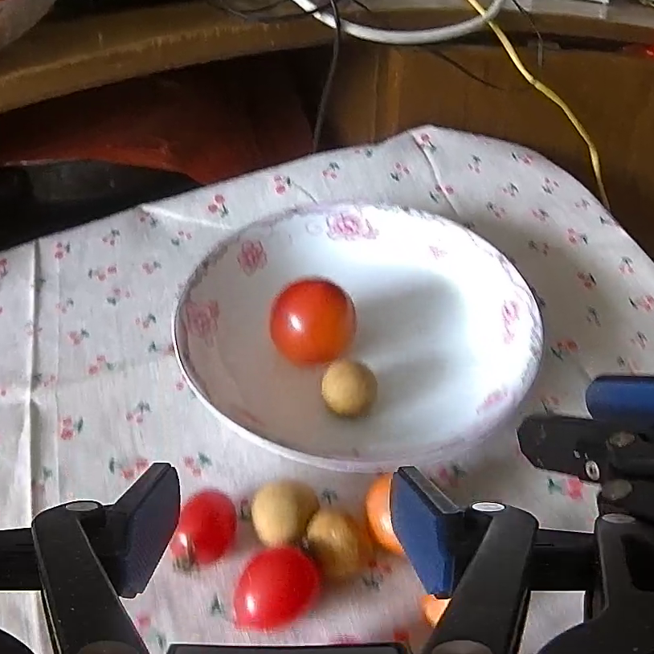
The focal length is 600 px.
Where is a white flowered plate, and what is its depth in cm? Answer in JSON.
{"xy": [448, 317], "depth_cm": 32.0}
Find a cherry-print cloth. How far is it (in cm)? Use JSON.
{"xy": [6, 390], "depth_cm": 30.1}
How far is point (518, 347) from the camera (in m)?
0.278
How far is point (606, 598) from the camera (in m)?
0.067
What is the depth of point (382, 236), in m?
0.351
